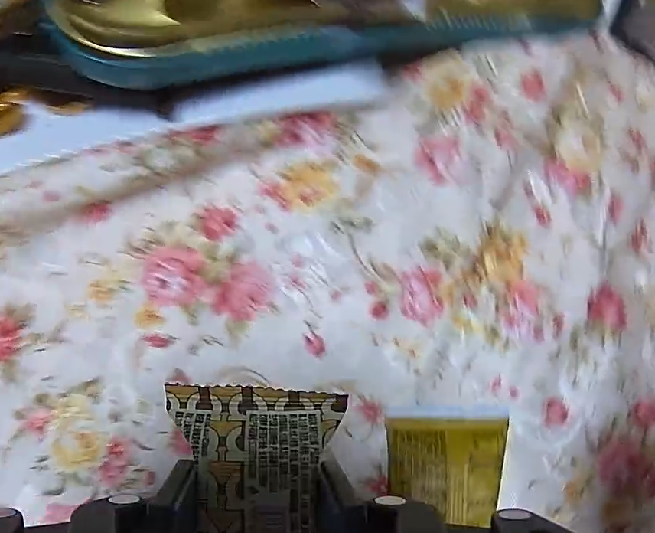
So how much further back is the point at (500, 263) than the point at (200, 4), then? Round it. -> 4 cm
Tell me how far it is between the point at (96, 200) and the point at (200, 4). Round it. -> 9 cm
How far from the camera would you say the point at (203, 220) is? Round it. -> 24 cm
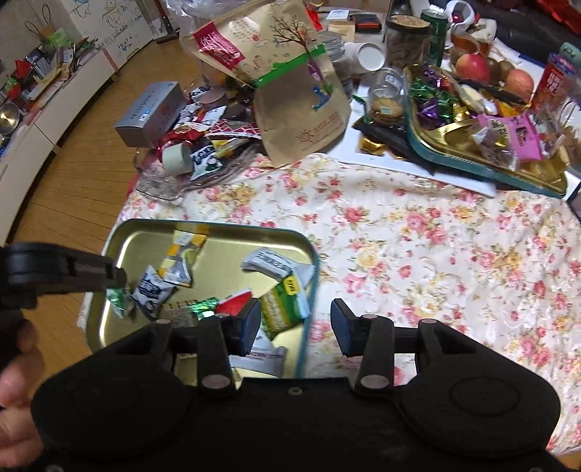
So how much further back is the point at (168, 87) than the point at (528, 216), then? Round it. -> 12 cm
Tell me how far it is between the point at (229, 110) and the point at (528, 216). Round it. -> 48 cm
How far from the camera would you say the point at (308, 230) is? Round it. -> 33 cm
